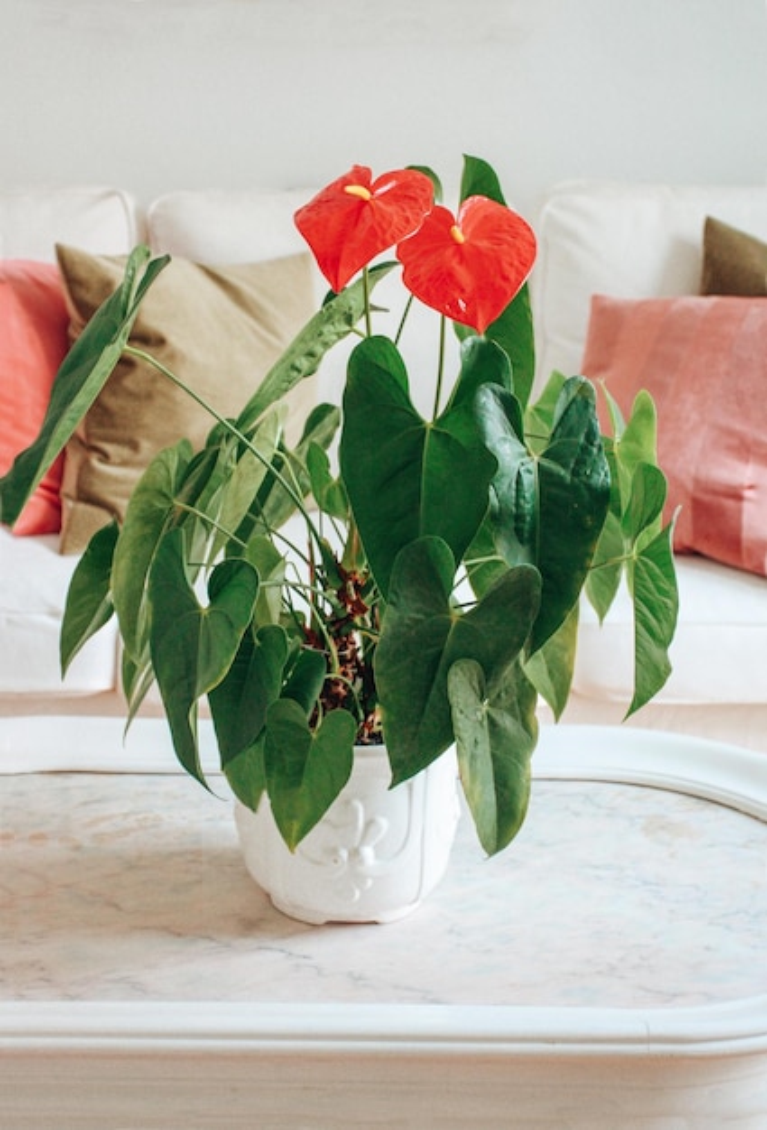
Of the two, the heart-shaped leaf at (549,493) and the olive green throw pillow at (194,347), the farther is the olive green throw pillow.
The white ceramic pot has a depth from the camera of 1.63 m.
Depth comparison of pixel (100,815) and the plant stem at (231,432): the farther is pixel (100,815).
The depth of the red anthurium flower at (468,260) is 1.47 m.
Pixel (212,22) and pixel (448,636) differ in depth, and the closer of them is pixel (448,636).
